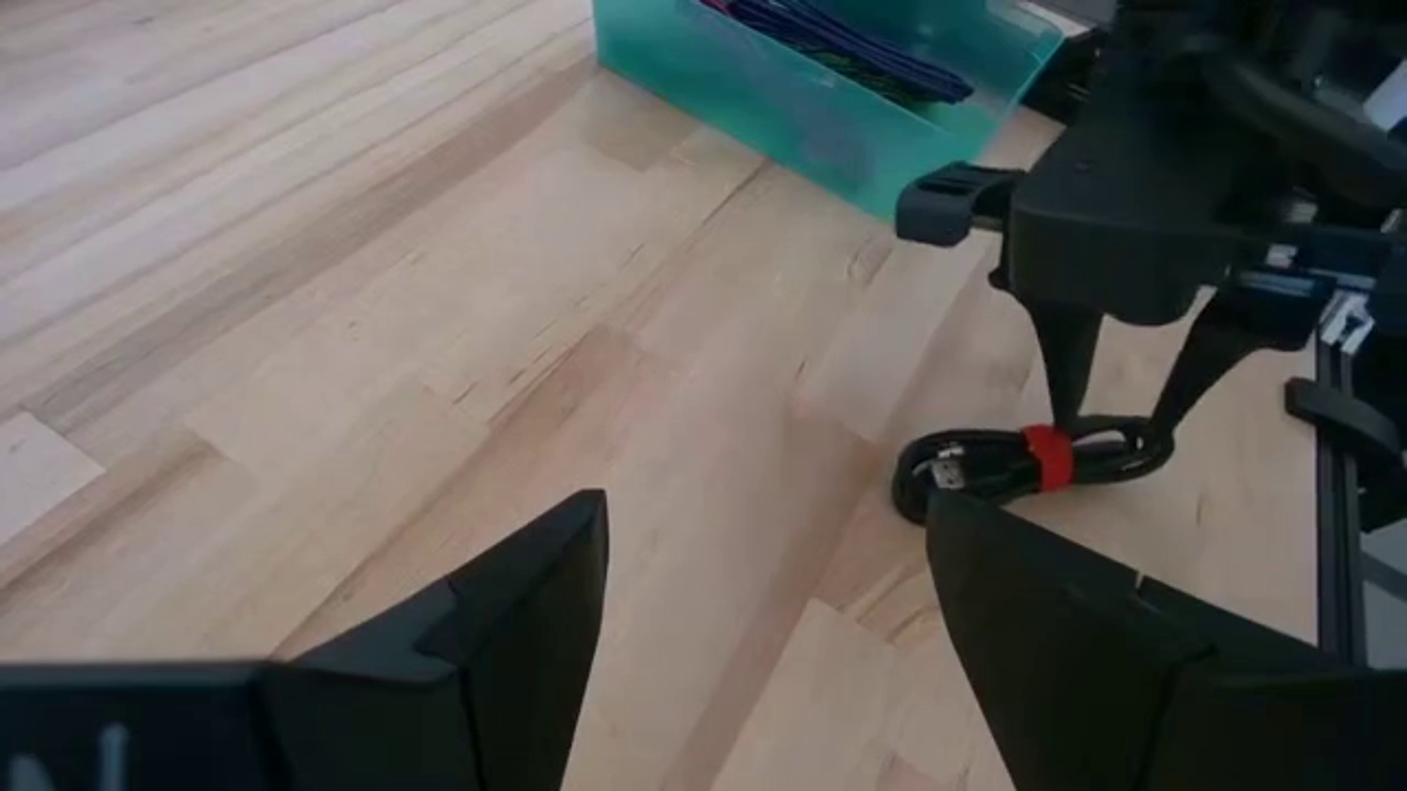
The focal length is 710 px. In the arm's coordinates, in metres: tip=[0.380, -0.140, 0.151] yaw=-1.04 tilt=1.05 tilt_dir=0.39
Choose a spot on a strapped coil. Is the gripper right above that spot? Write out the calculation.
Strapped coil: at (1023, 464)
Spot straight below the gripper: (623, 756)
Error right in the image ≈ 0.154 m
Error up in the image ≈ 0.114 m
Image right, in the arm's axes = (cos(yaw), sin(yaw)) = (cos(-1.04), sin(-1.04)) = (0.506, -0.862)
Image up, in the arm's axes = (-sin(yaw), cos(yaw)) = (0.862, 0.506)
Move = error right · image right + error up · image up = 0.154 · (0.506, -0.862) + 0.114 · (0.862, 0.506) = (0.176, -0.075) m
Goal = tip + move = (0.380, -0.140) + (0.176, -0.075) = (0.556, -0.215) m
Distance to move = √(0.176² + (-0.075)²) = 0.191 m
Lined up (within 0.02 m)? 0.191 ≥ 0.02, so no
